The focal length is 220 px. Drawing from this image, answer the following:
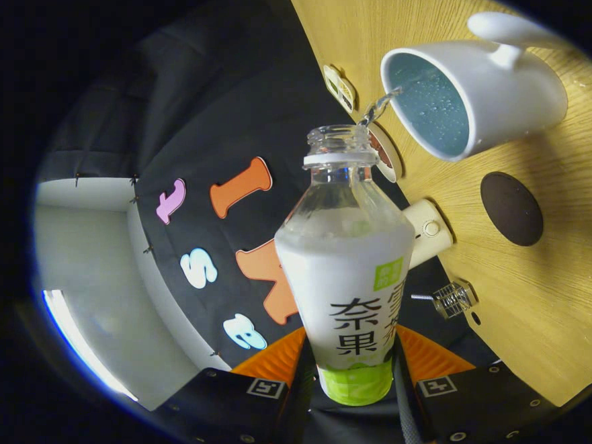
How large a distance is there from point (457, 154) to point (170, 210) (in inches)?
45.38

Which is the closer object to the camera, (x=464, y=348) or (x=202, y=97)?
(x=464, y=348)

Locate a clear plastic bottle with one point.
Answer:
[348, 267]

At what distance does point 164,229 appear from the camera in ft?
3.322

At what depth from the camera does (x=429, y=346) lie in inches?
3.33

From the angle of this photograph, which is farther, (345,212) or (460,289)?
(460,289)

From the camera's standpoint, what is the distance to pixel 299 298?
3.59 inches

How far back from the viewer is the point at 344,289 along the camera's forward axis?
7.5 cm

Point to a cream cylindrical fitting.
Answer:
[429,232]

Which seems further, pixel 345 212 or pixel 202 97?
pixel 202 97

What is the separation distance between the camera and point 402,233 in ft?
0.238

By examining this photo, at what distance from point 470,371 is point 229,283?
90.1 cm

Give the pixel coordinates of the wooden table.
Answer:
[588,267]

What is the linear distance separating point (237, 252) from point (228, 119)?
634 mm

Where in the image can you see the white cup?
[475,95]

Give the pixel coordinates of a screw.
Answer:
[452, 299]

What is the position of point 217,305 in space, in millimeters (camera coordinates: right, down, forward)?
(-385, 418, 905)

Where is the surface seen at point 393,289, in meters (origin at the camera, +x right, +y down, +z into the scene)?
(0.038, 0.031, 0.078)

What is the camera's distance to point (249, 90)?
0.789 m

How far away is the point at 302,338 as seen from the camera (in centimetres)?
11.8

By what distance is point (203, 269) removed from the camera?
90.7cm

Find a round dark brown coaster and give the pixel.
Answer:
(511, 209)

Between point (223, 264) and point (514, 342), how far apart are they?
39.37 inches
